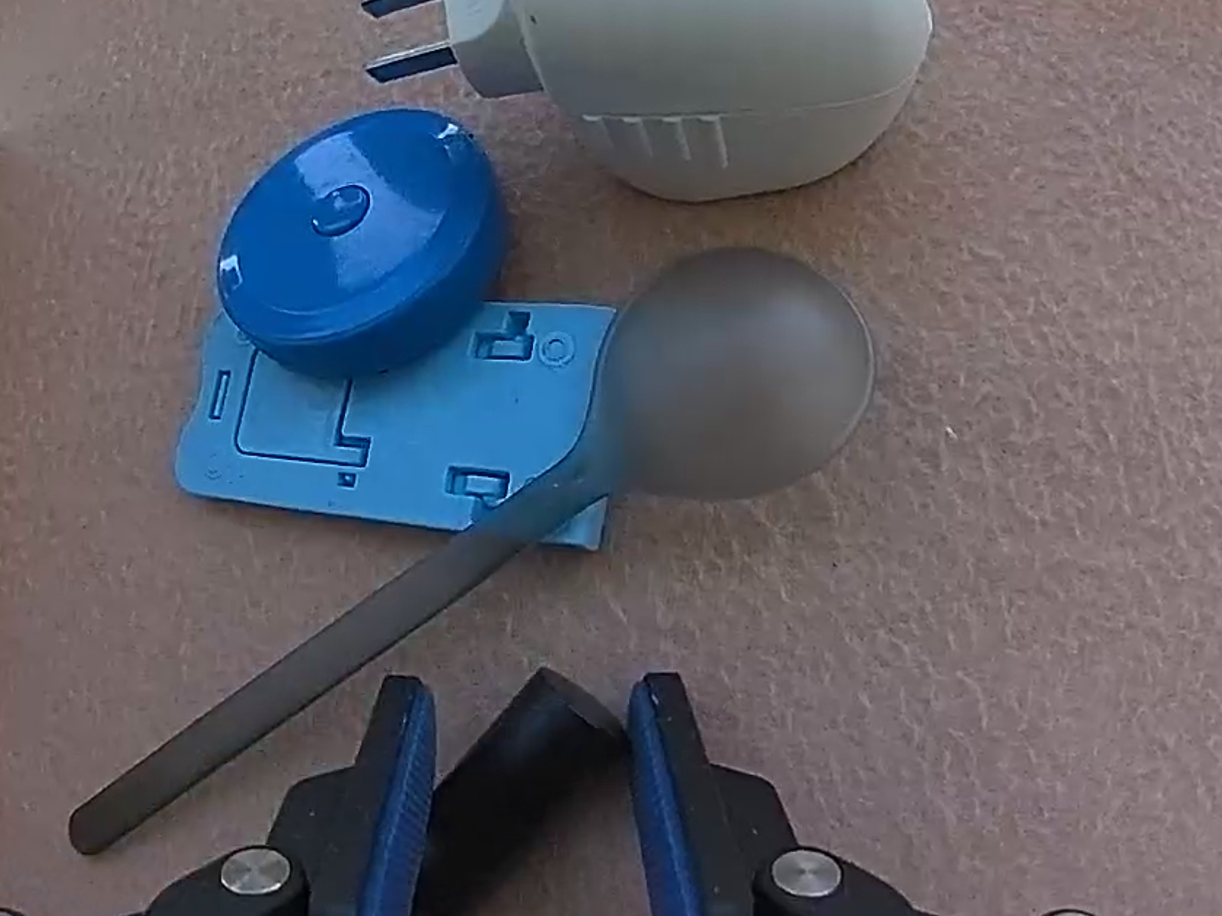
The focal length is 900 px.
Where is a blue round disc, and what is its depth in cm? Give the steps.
Pixel: (366, 243)
Opposite edges: (250, 339), (482, 154)
Span in the image = √((482 - 250)² + (339 - 154)²) = 297 px
Real span ≈ 4.7 cm
Distance = focal length · real span / span in the image = 900 · 4.7 / 297 = 14.2 cm
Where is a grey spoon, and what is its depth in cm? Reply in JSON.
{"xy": [739, 369], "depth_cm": 11.7}
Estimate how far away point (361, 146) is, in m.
0.144
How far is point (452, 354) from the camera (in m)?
0.140
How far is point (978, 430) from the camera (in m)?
0.122
